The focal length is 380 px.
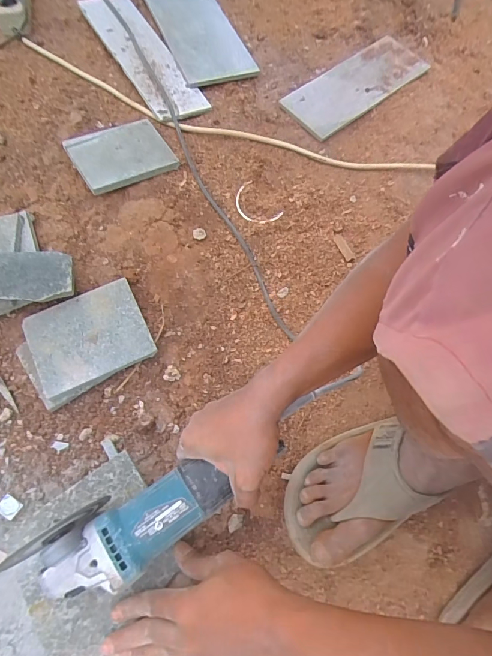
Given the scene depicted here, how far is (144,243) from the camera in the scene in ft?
1.989

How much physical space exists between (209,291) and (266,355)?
14.0cm

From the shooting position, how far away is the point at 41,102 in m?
0.715

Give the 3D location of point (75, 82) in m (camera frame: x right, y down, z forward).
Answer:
(-0.326, -0.471, 0.735)

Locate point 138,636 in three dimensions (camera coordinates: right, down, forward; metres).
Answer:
(-0.099, 0.286, 0.355)

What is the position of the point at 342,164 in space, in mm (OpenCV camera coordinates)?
(168, -286, 669)

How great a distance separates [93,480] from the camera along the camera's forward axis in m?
0.435

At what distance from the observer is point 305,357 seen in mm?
342

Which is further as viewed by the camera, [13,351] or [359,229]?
[359,229]

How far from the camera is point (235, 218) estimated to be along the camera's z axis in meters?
0.630

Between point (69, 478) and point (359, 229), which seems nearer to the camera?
point (69, 478)

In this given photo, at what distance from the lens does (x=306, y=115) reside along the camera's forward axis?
69.5 centimetres

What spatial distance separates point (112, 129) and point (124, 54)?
220mm

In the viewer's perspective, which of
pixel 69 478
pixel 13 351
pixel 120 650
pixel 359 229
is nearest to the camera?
pixel 120 650

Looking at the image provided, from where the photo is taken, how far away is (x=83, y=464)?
0.500m

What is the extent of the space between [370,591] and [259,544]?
0.549 ft

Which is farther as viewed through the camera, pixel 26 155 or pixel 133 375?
pixel 26 155

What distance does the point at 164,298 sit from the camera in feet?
1.938

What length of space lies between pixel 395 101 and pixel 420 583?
78.8 cm

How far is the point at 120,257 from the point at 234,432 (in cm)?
37.3

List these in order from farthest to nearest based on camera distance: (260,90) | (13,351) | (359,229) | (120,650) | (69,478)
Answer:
(260,90) → (359,229) → (13,351) → (69,478) → (120,650)

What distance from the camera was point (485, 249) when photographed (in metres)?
0.113

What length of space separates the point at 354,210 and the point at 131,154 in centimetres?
38.4
